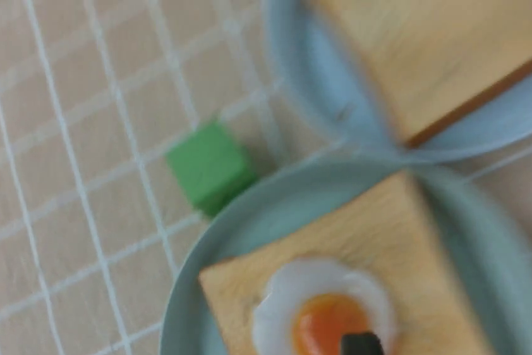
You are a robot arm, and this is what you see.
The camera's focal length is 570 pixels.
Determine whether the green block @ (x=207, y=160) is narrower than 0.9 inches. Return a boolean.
False
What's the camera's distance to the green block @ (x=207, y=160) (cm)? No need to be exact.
30 centimetres.
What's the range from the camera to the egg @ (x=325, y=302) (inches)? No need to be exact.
11 inches.
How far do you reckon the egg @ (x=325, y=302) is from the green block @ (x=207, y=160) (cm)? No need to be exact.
10 centimetres.
